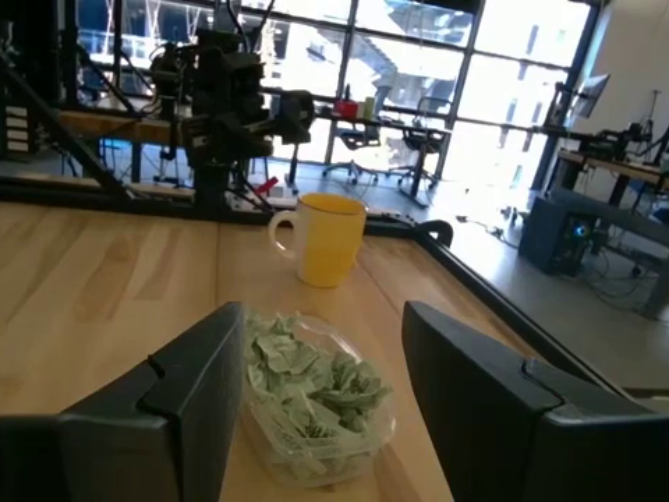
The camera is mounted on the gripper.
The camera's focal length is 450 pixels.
<question>How far do you reckon the spot at pixel (x=489, y=271) is from the spot at pixel (x=577, y=216)?
[1] 0.67 m [2] 1.26 m [3] 2.35 m [4] 4.38 m</question>
<answer>1</answer>
<question>Say the depth of the spot at pixel (x=577, y=216).
[1] 3.22 m [2] 2.05 m</question>
<answer>1</answer>
<question>Relative to the camera, is the spot at pixel (x=386, y=99) farther off than the spot at pixel (x=559, y=130)?
[1] No [2] Yes</question>
<answer>2</answer>
<question>Depth to the spot at pixel (x=489, y=271), please.
[1] 7.21 m [2] 1.51 m [3] 0.69 m [4] 3.30 m</question>
<answer>4</answer>
<question>Could you check if the spot at pixel (x=52, y=364) is closer to the camera than 0.6 m?
[1] Yes [2] No</question>
<answer>1</answer>
<question>Does the spot at pixel (x=484, y=95) lie beyond 6.8 m of the camera?
[1] No [2] Yes</question>
<answer>1</answer>
